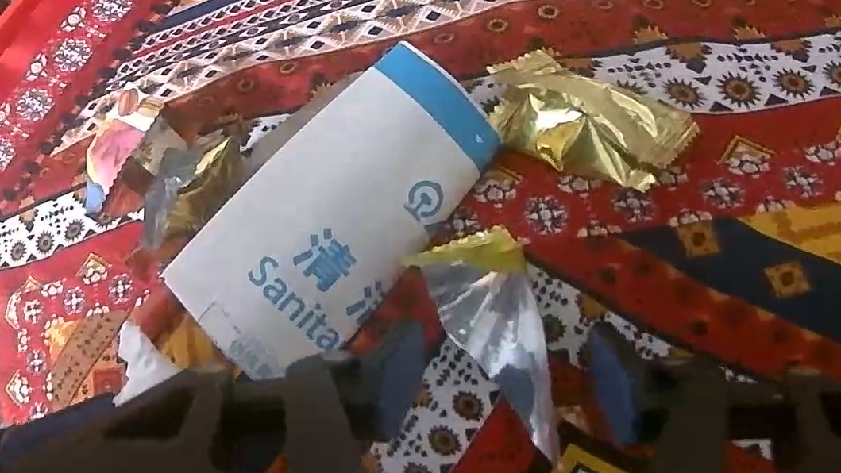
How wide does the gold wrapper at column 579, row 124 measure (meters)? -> ~0.032 meters
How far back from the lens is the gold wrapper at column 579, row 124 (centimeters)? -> ~19.0 centimeters
